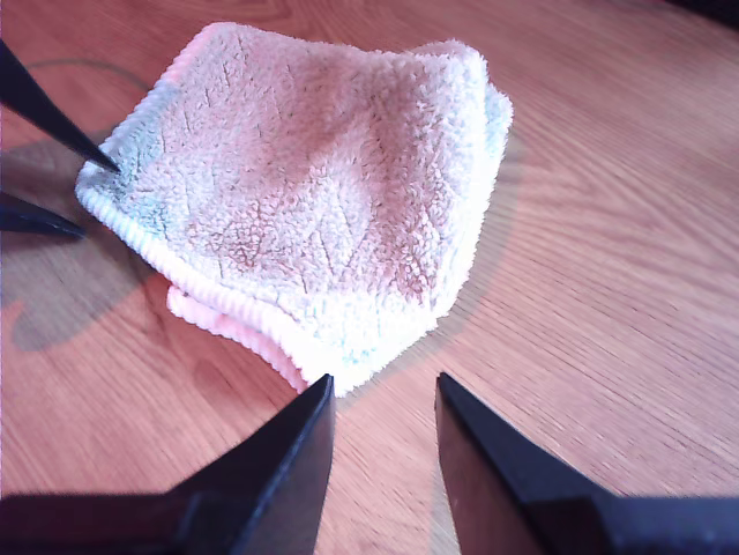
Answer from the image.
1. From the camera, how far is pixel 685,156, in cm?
26.2
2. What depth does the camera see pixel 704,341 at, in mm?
215
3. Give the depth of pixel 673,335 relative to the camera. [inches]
8.5
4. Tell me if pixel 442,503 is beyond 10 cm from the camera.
yes
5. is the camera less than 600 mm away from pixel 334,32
yes
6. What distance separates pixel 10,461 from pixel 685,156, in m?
0.335
